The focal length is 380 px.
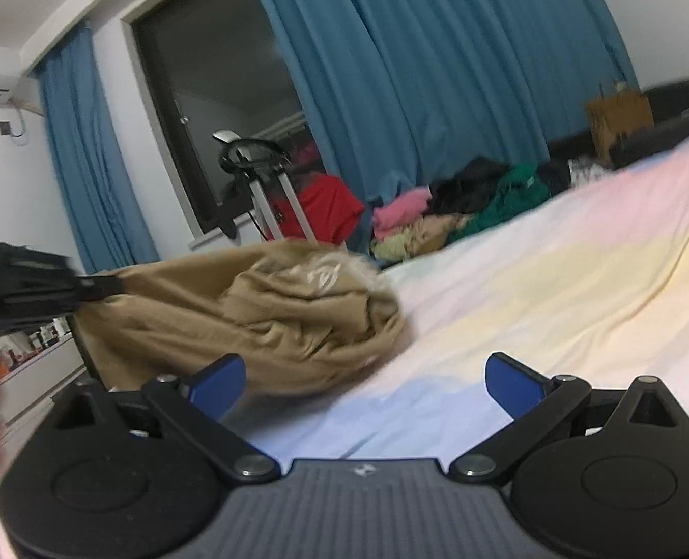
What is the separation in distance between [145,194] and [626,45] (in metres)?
2.605

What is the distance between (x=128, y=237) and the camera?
1769mm

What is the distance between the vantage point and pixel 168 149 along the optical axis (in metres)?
1.793

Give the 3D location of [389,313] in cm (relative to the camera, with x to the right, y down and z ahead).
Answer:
(4.6, 3.5, 38.7)

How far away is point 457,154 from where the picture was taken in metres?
1.517

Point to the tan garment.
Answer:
(257, 322)

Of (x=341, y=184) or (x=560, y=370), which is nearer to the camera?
(x=560, y=370)

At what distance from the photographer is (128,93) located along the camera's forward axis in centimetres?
164.6

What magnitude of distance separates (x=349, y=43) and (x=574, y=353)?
1.582 m

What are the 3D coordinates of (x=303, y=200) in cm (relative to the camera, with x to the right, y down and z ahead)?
(-15.0, -28.2, 133.0)

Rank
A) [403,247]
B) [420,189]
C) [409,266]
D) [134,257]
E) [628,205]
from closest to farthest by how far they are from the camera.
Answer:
[628,205] < [409,266] < [403,247] < [420,189] < [134,257]

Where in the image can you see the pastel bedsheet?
(589, 281)

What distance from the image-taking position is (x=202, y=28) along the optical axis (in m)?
1.615

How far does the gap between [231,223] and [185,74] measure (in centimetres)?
89.6

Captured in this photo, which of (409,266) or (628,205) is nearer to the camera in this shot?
(628,205)

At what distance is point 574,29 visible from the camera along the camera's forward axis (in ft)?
4.079

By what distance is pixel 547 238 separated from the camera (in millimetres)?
453

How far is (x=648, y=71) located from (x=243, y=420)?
2.053 meters

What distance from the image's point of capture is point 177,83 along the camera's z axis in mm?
1724
